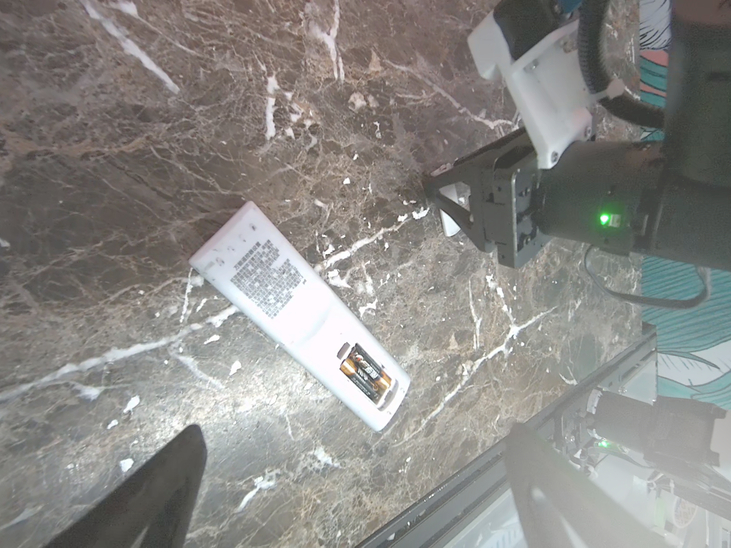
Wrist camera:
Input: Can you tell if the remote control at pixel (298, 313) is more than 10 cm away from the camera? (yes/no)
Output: Yes
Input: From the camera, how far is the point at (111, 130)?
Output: ~15.2 cm
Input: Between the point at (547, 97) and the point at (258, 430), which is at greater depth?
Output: The point at (258, 430)
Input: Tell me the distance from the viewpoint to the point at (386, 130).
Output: ~25.2 cm
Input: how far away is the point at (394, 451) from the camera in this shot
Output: ~27.6 cm
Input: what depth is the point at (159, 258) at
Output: ~16.8 cm
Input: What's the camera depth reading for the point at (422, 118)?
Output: ~27.3 cm
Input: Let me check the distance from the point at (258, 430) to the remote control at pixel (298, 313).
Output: ~8.0 cm
